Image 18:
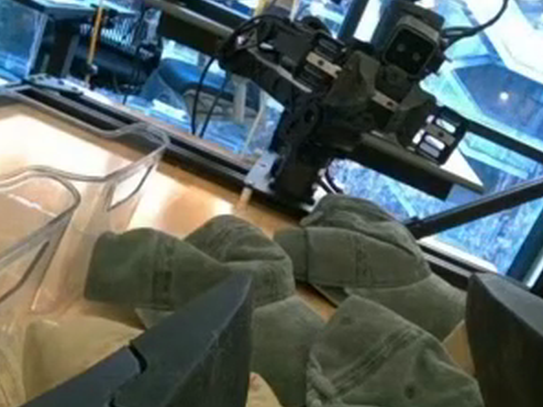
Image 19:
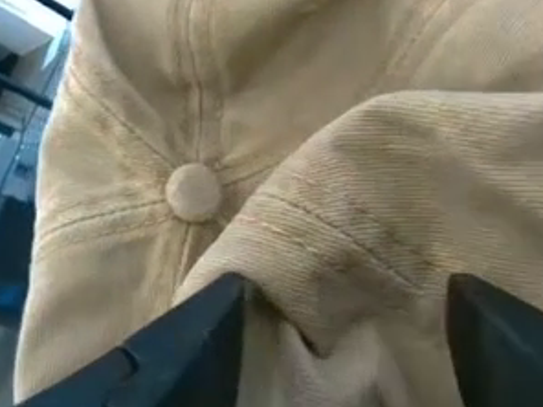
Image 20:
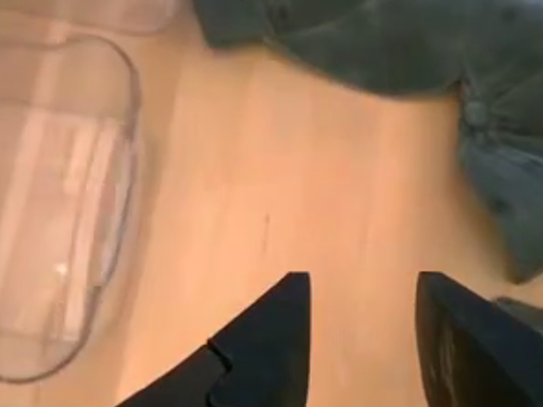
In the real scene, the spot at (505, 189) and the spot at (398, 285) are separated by 4 inches, point to point.
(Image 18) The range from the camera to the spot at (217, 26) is 46 inches.
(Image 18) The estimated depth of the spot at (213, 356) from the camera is 3 inches.
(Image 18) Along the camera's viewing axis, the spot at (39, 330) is 12 inches out.
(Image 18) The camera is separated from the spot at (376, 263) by 22 inches.
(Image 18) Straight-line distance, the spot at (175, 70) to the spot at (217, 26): 68 inches.
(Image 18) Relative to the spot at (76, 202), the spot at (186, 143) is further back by 20 inches.
